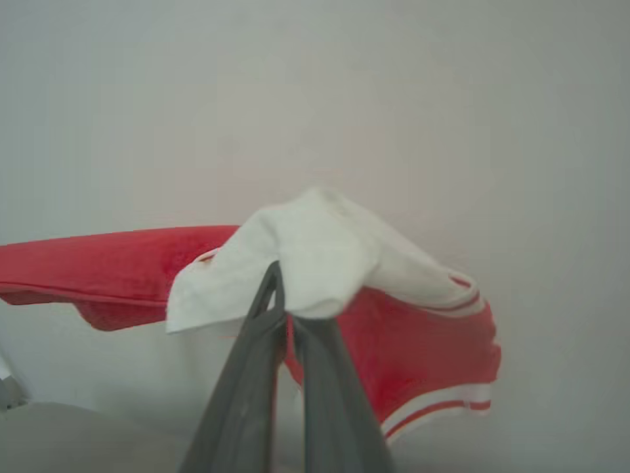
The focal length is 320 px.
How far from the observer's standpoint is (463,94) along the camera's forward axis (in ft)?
0.921

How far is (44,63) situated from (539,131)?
594 millimetres

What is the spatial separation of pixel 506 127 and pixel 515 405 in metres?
0.276

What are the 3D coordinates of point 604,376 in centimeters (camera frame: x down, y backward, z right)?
(12.7, -29.1, 26.2)

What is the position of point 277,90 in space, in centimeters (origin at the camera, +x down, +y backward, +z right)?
(-14.7, -32.0, -3.7)

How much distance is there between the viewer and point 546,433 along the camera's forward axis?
1.090 feet

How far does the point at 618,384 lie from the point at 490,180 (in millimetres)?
222

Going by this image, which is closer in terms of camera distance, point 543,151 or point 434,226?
point 543,151

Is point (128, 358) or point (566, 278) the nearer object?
point (566, 278)

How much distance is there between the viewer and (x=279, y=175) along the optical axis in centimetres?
34.5

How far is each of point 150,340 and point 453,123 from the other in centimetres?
56.4

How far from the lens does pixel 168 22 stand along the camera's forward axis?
1.103ft

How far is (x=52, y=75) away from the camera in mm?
415

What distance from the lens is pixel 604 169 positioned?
0.243 meters

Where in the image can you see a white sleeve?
(327, 256)

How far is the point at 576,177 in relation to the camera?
250 mm

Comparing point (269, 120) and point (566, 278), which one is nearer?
point (566, 278)

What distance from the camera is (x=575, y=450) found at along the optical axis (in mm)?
326
